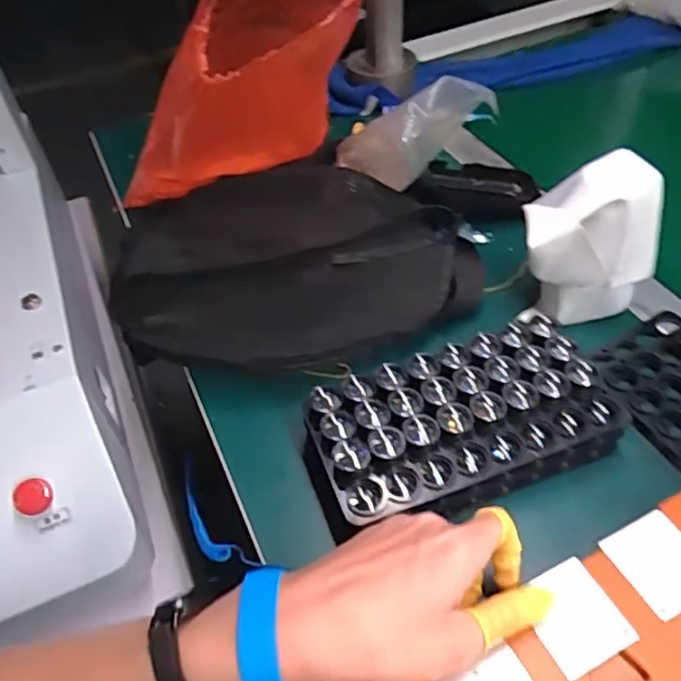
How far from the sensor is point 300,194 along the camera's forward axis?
0.576 metres

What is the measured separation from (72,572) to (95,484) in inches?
2.99

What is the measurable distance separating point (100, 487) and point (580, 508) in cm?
38.3

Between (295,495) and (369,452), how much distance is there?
0.089 metres

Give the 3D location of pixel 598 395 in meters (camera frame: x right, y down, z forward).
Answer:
(0.169, 0.036, 0.416)

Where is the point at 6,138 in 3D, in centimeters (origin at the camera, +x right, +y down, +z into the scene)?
(-38.8, -23.6, 73.8)

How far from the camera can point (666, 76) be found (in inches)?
32.17

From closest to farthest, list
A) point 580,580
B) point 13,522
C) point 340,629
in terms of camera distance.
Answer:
point 340,629
point 580,580
point 13,522

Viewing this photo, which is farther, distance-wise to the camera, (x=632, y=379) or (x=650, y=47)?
(x=650, y=47)

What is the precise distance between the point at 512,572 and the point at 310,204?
356 millimetres

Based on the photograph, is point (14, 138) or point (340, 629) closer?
point (340, 629)

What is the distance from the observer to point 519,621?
0.313 meters

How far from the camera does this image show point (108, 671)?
1.074ft

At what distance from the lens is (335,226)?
0.556m

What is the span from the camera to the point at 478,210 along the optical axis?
613 mm

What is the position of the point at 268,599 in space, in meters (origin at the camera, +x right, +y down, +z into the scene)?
(-0.034, 0.123, 0.300)

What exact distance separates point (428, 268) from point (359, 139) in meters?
0.168

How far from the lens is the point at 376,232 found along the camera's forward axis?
547 millimetres

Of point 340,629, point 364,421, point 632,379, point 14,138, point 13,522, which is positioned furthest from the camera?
point 14,138

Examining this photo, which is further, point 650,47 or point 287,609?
point 650,47

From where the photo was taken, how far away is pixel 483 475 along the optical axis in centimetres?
38.8

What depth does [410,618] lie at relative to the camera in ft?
0.968

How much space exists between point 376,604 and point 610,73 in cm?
76.5
